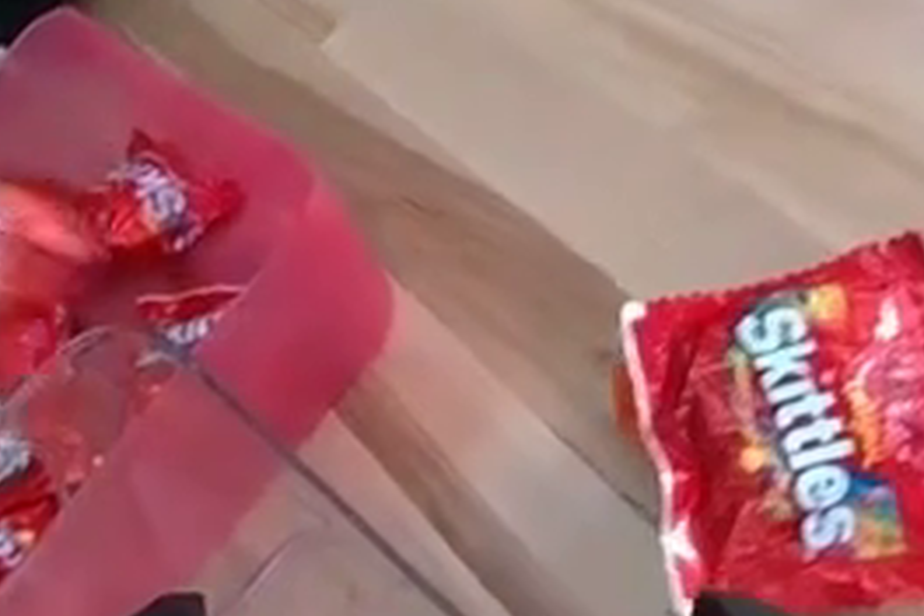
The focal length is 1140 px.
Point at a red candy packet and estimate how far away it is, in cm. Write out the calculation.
Position in the image: (799, 386)
Edges: (772, 282), (853, 605)
Span in the image = sqrt((853 - 772)**2 + (605 - 282)**2) = 333 px
Physical span ~ 7.7 cm
Depth = focal length * physical span / span in the image = 1140 * 7.7 / 333 = 26.4 cm
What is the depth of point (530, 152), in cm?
36.9
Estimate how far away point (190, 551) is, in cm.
36.0
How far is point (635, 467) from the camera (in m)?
0.308
